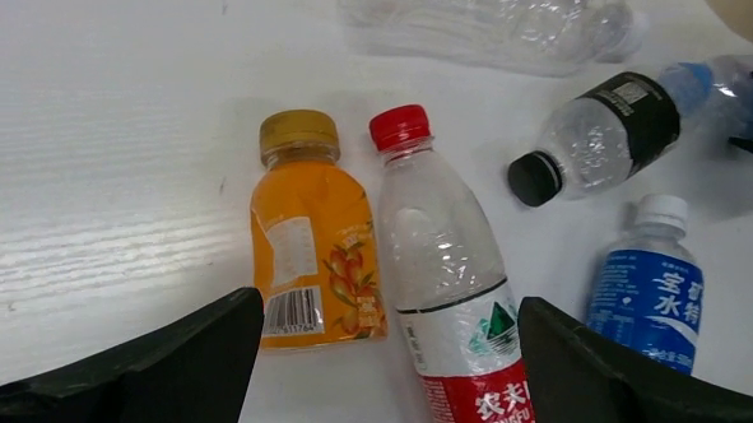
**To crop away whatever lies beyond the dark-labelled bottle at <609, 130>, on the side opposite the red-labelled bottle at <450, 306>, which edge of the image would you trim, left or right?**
Right

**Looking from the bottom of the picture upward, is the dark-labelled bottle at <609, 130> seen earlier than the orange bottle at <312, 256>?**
No

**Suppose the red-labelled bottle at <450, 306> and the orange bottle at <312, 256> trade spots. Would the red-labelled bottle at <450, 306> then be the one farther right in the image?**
No

